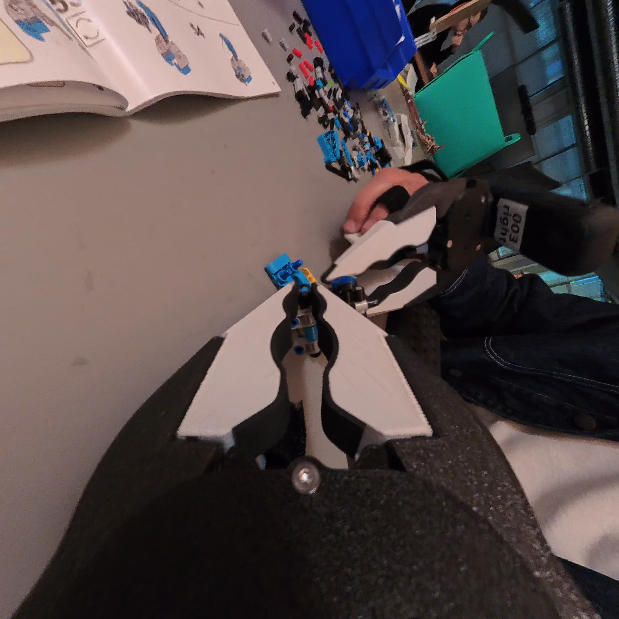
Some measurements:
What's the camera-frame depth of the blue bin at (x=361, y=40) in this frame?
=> 366 mm
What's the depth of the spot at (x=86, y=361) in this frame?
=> 97 mm
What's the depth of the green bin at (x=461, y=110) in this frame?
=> 1089 mm
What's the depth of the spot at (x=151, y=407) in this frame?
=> 69 mm
